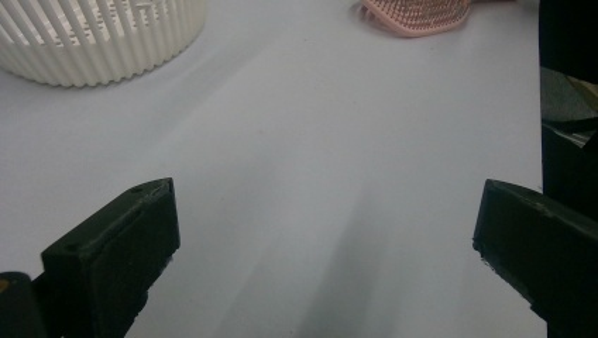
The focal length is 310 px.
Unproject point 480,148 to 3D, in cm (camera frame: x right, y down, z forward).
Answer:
(12.3, -1.4, 20.7)

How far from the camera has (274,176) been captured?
0.173 m

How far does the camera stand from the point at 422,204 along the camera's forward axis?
174 mm

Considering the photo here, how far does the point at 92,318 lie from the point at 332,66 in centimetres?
22.2

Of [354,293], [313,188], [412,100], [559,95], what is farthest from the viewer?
[559,95]

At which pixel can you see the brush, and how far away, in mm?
(415,13), 288 mm

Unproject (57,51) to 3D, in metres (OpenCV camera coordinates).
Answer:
(-0.133, -0.065, 0.167)

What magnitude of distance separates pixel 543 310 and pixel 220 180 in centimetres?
14.2

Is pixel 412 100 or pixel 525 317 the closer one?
pixel 525 317

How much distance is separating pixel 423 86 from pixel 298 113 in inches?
4.25

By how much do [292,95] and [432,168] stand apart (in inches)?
4.12

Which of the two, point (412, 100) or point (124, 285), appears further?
point (412, 100)

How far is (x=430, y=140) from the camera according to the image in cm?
20.6

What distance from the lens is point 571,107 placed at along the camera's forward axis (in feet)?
4.221

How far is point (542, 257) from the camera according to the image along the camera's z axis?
0.065 metres

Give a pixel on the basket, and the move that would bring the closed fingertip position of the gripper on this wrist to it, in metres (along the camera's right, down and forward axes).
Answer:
(99,35), offset (-0.120, -0.082, 0.055)

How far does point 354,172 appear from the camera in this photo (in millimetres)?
181

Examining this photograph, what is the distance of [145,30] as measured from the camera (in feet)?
0.604

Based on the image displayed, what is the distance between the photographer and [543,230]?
65mm
